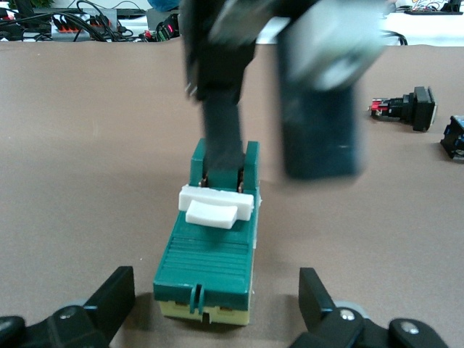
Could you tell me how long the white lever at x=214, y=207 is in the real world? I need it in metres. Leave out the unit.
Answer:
0.041
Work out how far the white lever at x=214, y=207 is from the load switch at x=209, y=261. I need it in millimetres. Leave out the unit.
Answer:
30
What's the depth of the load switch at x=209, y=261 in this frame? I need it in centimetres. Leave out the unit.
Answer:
13.3
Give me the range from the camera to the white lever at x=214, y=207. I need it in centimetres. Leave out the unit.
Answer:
15.1
